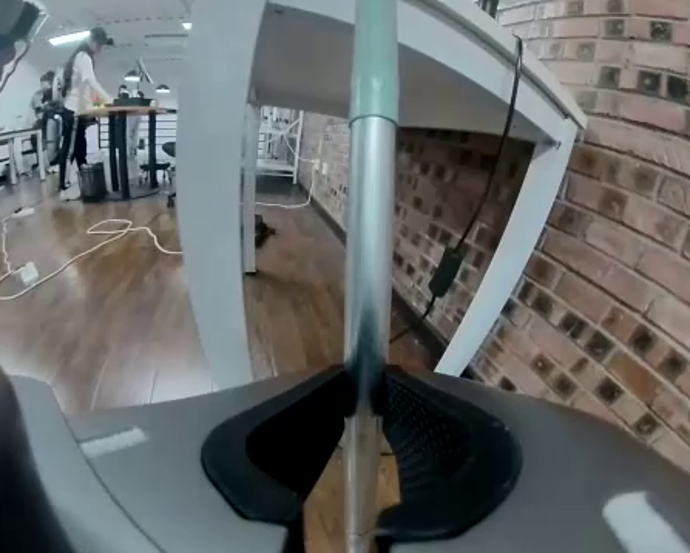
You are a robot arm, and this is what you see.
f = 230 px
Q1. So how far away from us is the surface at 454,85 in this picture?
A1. Depth: 8.1 inches.

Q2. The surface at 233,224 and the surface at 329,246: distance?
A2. ~42.6 inches

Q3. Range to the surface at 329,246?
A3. 49.8 inches or so.

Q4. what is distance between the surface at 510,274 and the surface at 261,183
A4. ~92.5 inches

